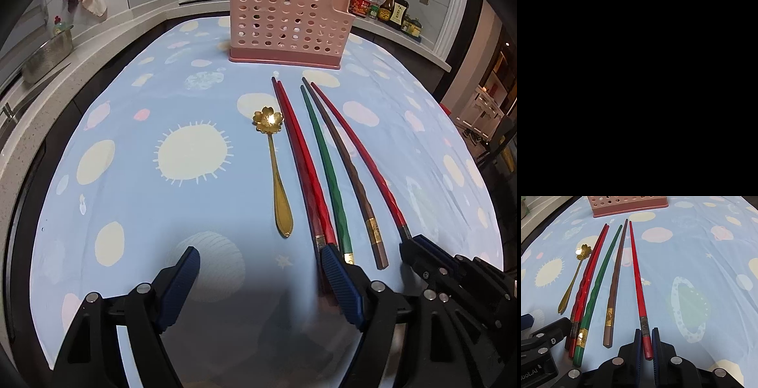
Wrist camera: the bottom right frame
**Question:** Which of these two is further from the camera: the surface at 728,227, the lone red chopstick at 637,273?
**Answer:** The farther one is the surface at 728,227.

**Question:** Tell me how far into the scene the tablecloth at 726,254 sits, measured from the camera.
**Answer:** Roughly 16.7 centimeters.

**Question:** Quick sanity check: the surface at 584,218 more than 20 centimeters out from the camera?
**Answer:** Yes

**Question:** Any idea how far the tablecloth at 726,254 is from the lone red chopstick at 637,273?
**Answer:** Just about 12.7 centimeters.

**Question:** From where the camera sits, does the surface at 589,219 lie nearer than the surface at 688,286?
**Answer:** No

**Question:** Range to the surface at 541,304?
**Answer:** About 17.2 centimeters from the camera.

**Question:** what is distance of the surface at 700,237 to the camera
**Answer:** It's roughly 19.5 centimeters from the lens.

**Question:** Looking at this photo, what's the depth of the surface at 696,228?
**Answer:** Its depth is about 21.1 centimeters.

